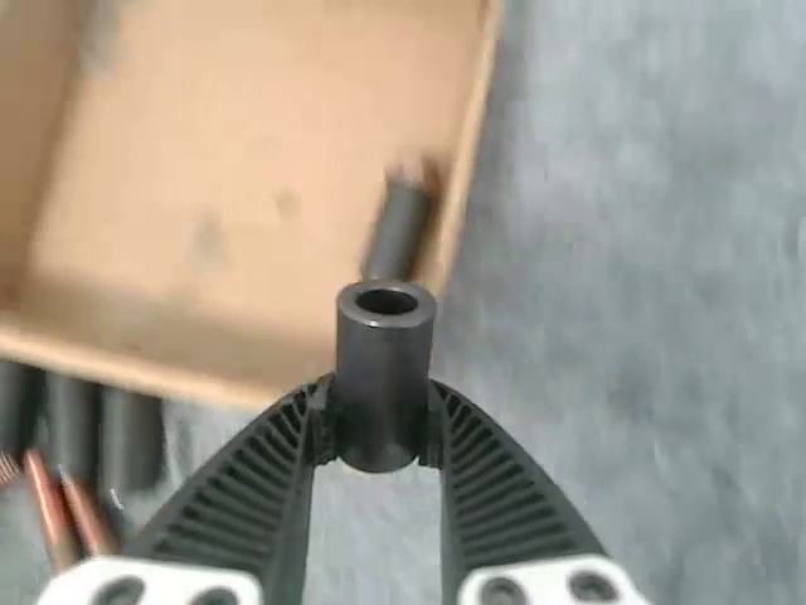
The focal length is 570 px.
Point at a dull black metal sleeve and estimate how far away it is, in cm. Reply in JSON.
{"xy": [384, 328], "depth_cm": 10.2}
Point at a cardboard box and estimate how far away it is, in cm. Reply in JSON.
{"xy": [192, 173], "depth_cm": 22.9}
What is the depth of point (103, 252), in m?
0.223
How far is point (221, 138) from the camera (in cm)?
23.3
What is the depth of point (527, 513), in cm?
8.9
